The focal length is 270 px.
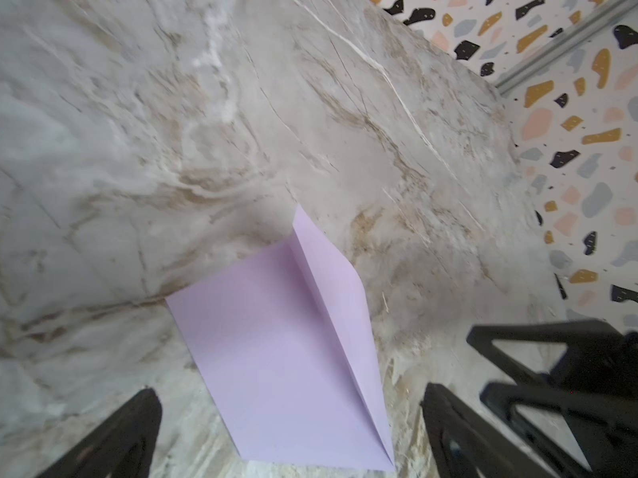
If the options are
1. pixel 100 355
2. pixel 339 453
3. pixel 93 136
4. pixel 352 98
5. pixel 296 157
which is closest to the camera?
pixel 100 355

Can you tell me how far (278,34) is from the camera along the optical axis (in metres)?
0.275

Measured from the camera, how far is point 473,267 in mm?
385

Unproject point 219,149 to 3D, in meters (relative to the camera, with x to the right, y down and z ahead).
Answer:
(-0.077, -0.064, 0.201)

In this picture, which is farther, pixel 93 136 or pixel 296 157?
pixel 296 157

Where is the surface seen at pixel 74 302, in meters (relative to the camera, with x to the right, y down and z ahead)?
(-0.128, 0.031, 0.127)

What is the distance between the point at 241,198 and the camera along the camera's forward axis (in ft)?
0.659

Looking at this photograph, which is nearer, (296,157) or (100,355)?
(100,355)

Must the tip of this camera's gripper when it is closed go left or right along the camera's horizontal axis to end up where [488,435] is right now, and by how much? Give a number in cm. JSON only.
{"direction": "right", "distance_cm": 5.3}

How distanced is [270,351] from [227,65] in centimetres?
21.9

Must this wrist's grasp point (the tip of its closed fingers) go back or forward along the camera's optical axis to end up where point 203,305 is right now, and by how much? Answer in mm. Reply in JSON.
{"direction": "forward", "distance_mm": 74}

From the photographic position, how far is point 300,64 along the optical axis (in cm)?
28.3

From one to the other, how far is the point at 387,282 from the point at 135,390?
0.220 meters

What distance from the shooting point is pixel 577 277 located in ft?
1.964

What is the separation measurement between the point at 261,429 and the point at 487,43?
2.408 ft

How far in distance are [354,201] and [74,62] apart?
0.759ft

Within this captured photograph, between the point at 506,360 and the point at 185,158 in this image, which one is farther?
the point at 506,360

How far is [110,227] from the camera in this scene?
0.145 m

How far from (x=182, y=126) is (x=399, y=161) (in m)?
0.251

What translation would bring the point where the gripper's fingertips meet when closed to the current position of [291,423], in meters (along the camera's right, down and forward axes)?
(-0.009, 0.064, 0.088)

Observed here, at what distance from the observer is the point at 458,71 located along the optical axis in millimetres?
539

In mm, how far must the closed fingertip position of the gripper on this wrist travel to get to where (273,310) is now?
104

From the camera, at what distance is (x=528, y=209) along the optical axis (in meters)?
0.571

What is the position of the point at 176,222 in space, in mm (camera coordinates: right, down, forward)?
(-94, -10, 168)

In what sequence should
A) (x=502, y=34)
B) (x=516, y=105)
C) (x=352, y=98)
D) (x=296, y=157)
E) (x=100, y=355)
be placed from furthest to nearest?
(x=516, y=105), (x=502, y=34), (x=352, y=98), (x=296, y=157), (x=100, y=355)

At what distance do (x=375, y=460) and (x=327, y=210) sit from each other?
19.6 centimetres

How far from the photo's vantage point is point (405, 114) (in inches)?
15.06
